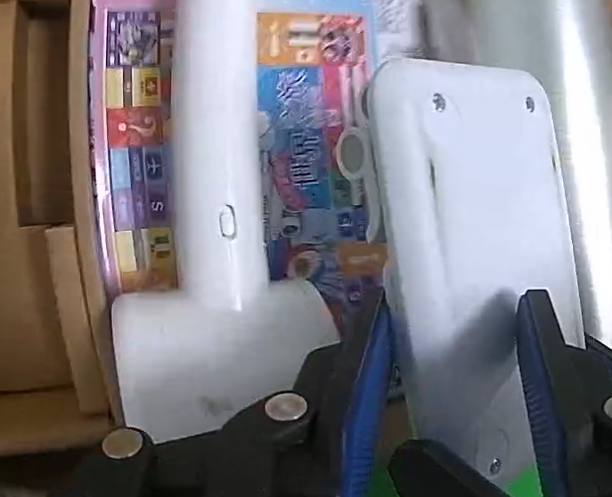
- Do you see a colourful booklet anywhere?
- Yes.
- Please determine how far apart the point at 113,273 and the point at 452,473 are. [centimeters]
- 11.0 cm.
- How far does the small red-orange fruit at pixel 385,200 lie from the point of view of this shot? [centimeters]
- Not found.
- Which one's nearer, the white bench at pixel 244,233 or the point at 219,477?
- Not in the image.
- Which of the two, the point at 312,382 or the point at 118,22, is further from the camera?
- The point at 118,22.
